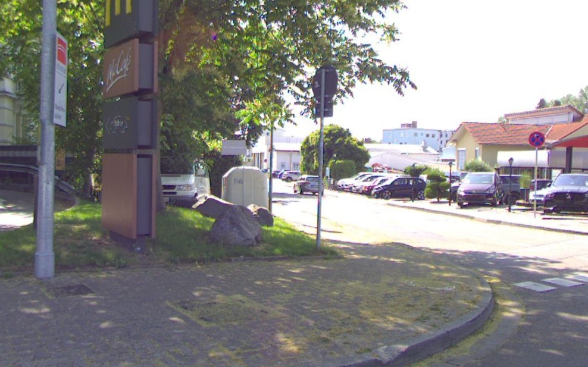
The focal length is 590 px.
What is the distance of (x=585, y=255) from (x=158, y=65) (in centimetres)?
887

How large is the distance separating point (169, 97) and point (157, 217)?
1.98 meters

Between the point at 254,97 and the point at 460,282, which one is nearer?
the point at 460,282

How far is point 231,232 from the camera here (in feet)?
29.2

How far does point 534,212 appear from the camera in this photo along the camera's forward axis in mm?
23185

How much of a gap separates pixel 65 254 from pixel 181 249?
161 cm

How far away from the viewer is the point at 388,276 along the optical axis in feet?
24.6

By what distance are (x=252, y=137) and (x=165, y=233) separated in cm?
4107

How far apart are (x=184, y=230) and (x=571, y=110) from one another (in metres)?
60.7

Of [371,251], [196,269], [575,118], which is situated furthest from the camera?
[575,118]

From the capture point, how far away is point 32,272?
21.3 ft

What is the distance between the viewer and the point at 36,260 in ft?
21.1

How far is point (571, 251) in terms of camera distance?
1212 cm

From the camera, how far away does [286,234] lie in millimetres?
10117

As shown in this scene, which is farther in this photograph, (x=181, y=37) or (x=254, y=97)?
(x=254, y=97)

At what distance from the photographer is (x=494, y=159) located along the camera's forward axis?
54.0 meters

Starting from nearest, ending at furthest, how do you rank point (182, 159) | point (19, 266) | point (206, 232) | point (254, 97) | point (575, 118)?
point (19, 266) < point (206, 232) < point (254, 97) < point (182, 159) < point (575, 118)

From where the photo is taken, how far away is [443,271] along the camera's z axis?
27.1 ft

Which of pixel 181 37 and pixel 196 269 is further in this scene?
pixel 181 37

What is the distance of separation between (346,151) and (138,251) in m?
51.9

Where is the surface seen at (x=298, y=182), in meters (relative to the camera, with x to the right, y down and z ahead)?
(0.27, -0.04, 45.45)

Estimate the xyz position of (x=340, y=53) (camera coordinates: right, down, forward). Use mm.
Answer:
(999, -2737, 12888)

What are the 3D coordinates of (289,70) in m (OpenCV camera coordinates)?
(-0.11, -2.26, 12.16)
